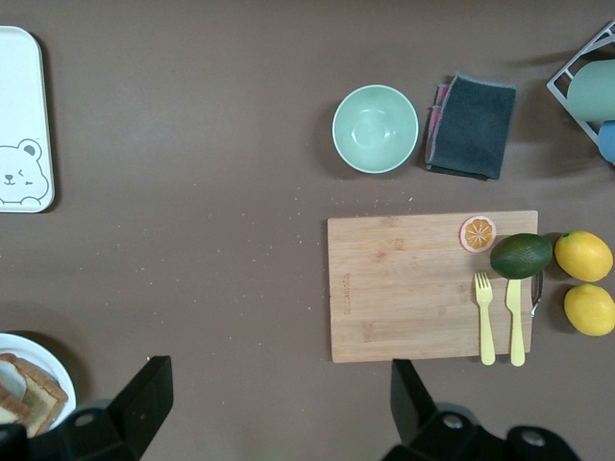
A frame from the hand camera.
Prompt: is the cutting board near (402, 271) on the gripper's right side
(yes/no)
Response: yes

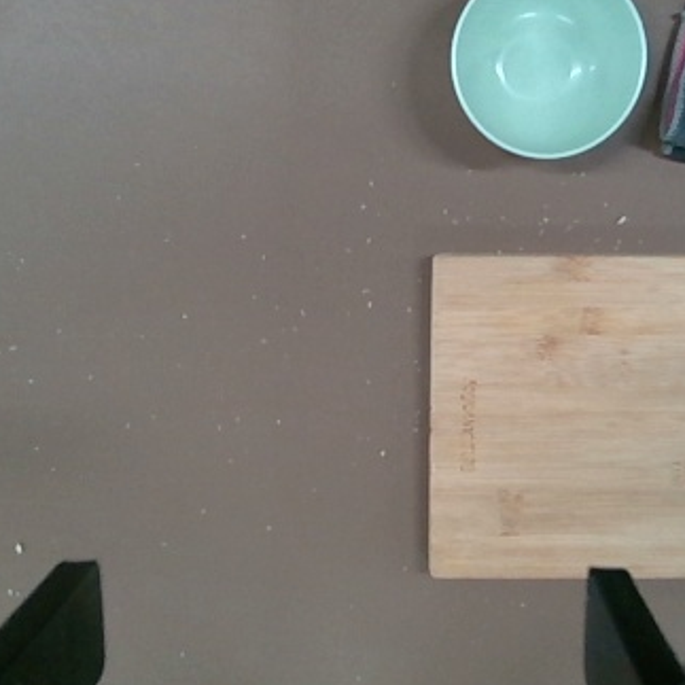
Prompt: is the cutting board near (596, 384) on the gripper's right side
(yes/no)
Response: yes

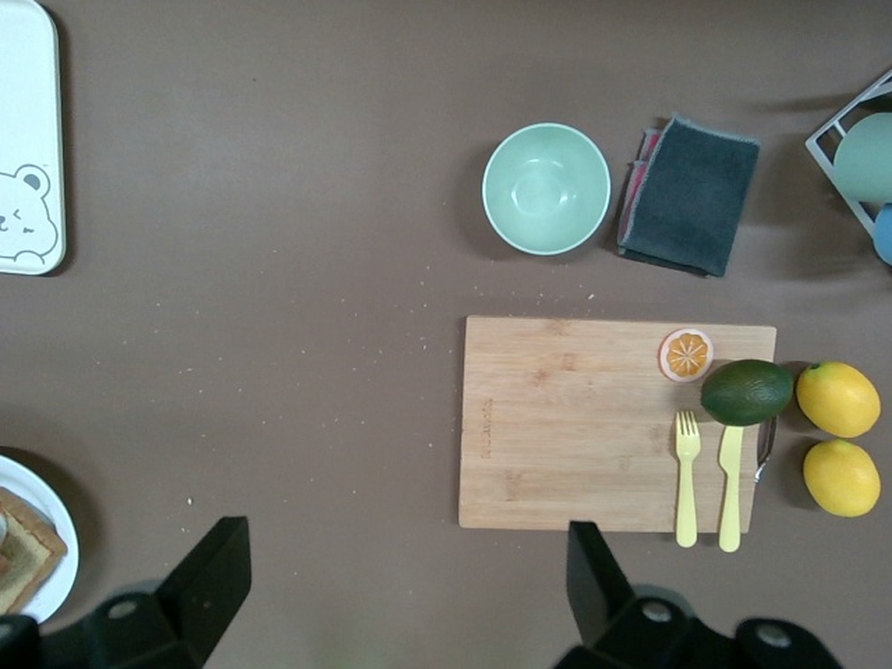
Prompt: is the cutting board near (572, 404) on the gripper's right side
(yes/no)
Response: yes

